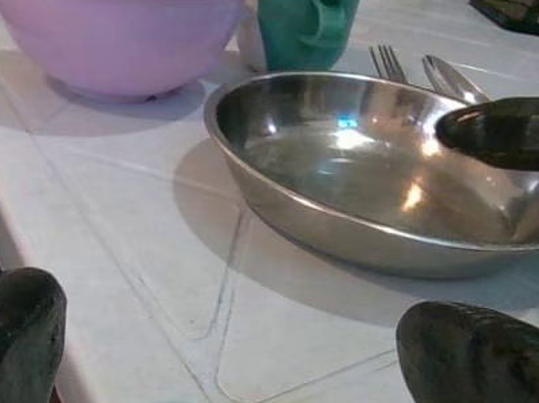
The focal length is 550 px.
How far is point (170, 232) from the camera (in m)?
0.21
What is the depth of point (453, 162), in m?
0.27
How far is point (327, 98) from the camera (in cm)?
28.5
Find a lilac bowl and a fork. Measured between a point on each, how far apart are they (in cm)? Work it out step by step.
Lilac bowl: pixel (126, 27), depth ≈ 25.0 cm
Fork: pixel (382, 54), depth ≈ 44.5 cm
Gap in the image plane ≈ 19.4 cm
Depth gap = 44.5 - 25.0 = 19.5 cm
Distance = √(gap in the image plane² + depth gap²) = √(19.4² + 19.5²) = 27.5 cm
